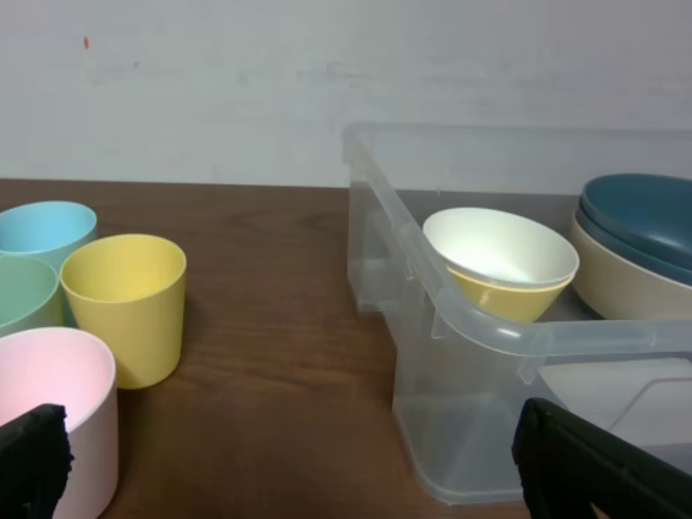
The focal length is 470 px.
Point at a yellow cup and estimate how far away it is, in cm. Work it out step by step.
Pixel: (124, 273)
Edges: (123, 235), (123, 388)
Size in pixels = 388 − 235 = 153 px
Actual size ≈ 10.3 cm
Depth = focal length × actual size / size in pixels = 470 × 10.3 / 153 = 31.6 cm
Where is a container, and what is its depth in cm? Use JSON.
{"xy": [479, 361], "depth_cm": 18.6}
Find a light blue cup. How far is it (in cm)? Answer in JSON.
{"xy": [41, 229], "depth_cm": 35.8}
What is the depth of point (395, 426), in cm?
29.8
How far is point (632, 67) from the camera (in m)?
0.522
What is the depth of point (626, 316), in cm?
35.1
